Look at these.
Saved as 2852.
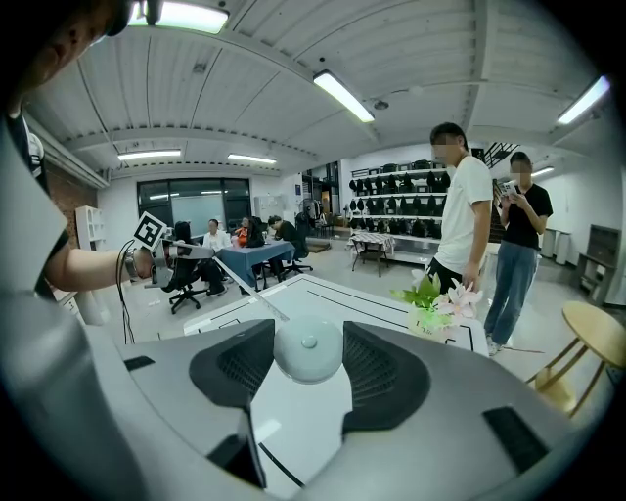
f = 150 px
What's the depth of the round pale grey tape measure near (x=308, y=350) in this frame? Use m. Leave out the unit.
0.08
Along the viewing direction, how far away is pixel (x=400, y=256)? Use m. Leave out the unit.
2.82
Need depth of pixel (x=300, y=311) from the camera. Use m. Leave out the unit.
0.49
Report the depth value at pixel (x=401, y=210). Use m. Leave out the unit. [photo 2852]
2.59
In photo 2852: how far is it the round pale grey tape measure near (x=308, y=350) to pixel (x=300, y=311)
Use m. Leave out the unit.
0.44
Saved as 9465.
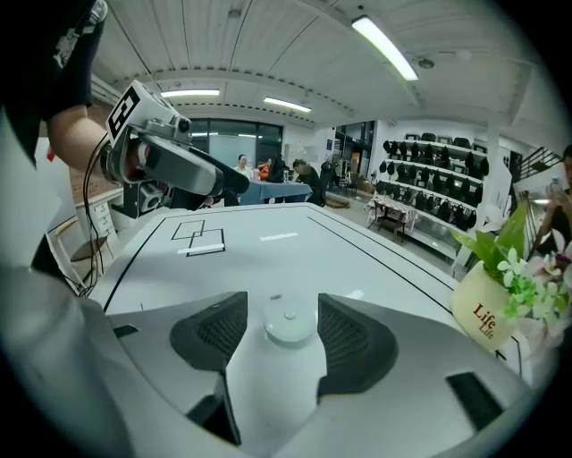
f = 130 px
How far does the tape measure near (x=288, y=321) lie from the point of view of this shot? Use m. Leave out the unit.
0.12
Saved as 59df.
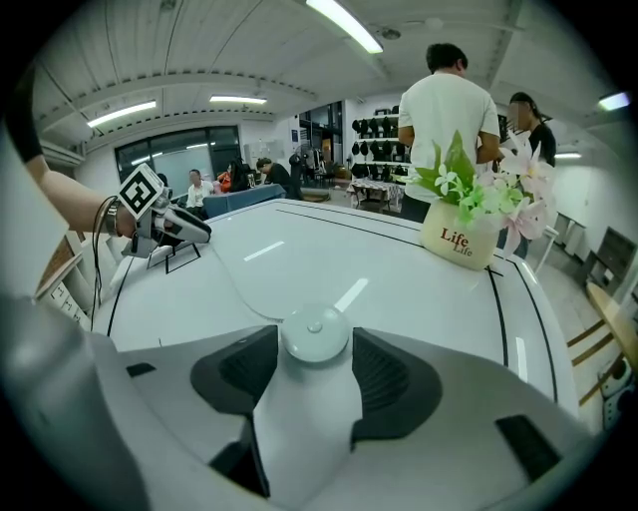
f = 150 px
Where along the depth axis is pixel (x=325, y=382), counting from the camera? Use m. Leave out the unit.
0.08
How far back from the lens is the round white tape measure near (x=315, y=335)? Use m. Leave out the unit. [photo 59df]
0.10
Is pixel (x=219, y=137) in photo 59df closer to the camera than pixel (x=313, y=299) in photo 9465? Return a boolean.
false
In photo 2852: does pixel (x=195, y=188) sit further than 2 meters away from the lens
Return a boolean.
true
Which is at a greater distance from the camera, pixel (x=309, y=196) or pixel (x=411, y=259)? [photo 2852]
pixel (x=309, y=196)
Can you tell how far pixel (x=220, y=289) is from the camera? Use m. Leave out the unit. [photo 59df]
0.16
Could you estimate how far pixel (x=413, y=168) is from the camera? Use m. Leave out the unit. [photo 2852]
2.27
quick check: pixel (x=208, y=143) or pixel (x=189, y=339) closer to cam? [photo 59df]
pixel (x=189, y=339)
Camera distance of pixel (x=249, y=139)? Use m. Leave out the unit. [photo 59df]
3.59
